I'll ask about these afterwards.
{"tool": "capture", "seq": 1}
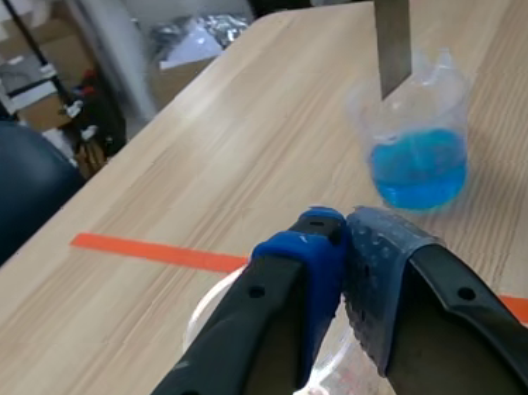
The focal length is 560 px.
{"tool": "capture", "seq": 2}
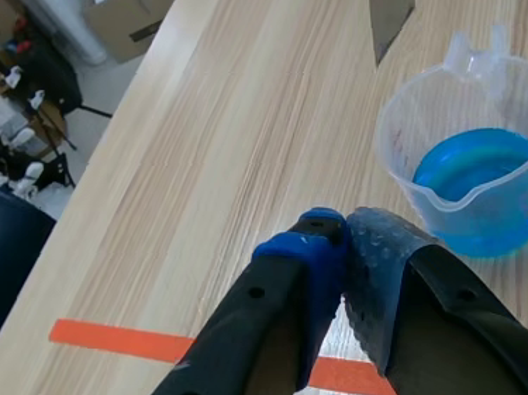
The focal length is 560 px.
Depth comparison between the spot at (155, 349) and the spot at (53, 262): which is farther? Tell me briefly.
The spot at (53, 262) is deeper.
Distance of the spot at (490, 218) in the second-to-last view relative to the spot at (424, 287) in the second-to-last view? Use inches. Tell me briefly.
~13.7 inches
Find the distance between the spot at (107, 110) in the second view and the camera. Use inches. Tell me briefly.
82.7 inches.
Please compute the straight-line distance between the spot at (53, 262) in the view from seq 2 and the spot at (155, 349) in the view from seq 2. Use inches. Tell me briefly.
Somewhere around 6.5 inches.
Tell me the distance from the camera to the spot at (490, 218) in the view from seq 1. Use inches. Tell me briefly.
16.1 inches or so.
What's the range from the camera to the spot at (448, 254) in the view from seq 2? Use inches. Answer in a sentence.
The spot at (448, 254) in the view from seq 2 sits about 3.9 inches away.
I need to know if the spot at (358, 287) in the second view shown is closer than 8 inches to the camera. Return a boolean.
True
